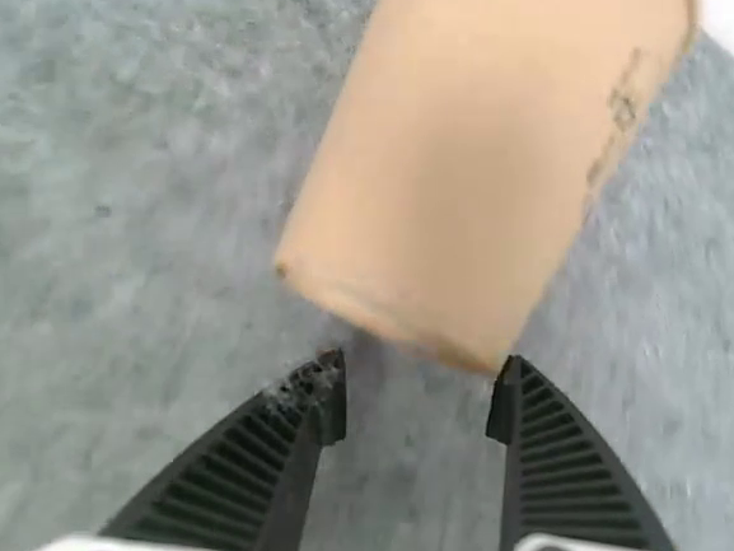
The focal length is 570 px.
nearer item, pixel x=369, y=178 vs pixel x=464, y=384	pixel x=369, y=178
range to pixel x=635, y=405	18.5 cm
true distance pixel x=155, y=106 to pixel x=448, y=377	10.4 cm
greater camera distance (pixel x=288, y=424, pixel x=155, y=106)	pixel x=155, y=106
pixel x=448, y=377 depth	16.0 cm
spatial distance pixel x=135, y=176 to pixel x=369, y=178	5.8 cm
